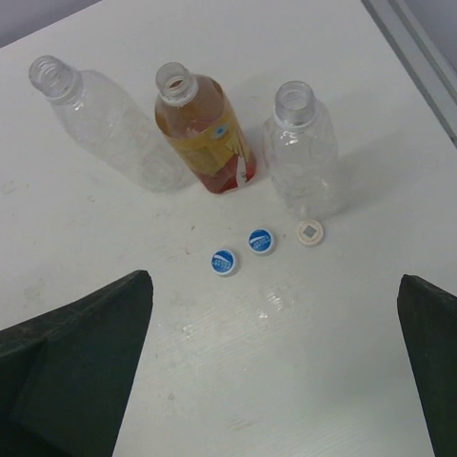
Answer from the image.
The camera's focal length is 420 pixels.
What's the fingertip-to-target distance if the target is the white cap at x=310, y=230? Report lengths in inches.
I'd put it at 12.2 inches.
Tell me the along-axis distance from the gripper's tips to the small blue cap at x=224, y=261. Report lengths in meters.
0.180 meters.
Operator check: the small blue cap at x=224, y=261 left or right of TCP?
I'd say left.
